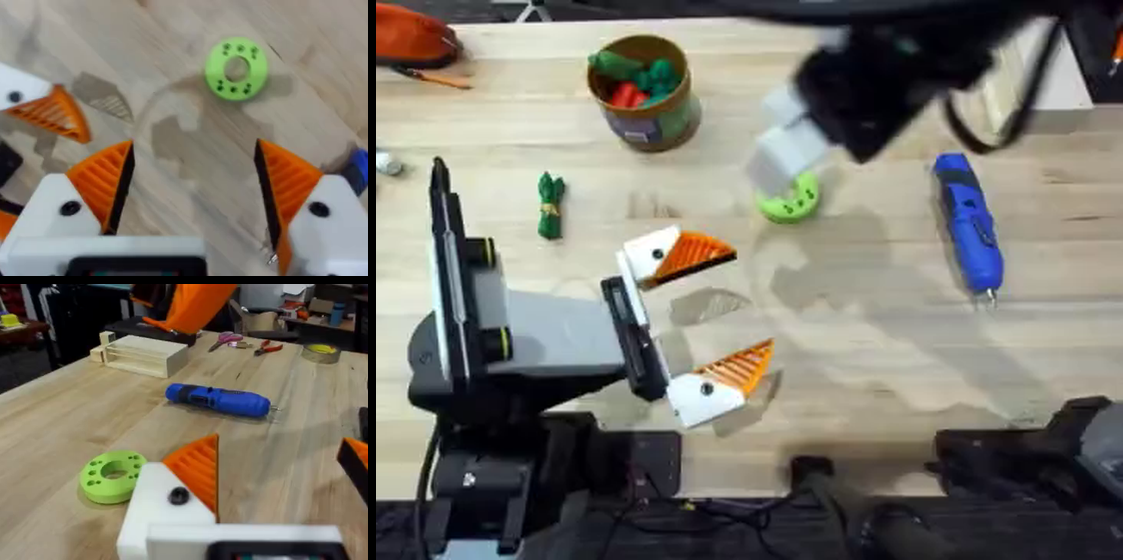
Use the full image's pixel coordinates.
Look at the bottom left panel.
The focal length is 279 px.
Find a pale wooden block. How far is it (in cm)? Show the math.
Pixel: (147, 354)
Opposite edges: (104, 349), (186, 363)
Apparent size = √((186 - 104)² + (363 - 349)²) = 83 px
Actual size ≈ 20.8 cm
Distance from the camera = focal length · actual size / apparent size = 279 · 20.8 / 83 = 69.9 cm
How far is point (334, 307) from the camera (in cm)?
189.6
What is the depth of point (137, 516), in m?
0.119
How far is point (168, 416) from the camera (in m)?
0.525
